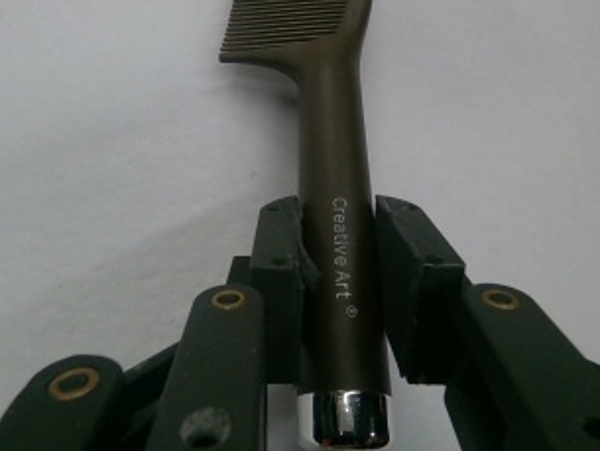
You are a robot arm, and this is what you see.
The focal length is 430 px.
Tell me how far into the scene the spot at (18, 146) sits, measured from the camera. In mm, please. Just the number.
120
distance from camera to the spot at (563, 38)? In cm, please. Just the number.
21.6
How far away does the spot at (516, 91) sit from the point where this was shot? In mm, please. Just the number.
187
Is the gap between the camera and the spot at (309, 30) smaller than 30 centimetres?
Yep.
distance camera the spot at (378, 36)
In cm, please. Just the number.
18.0
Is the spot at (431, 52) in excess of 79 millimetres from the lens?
Yep.
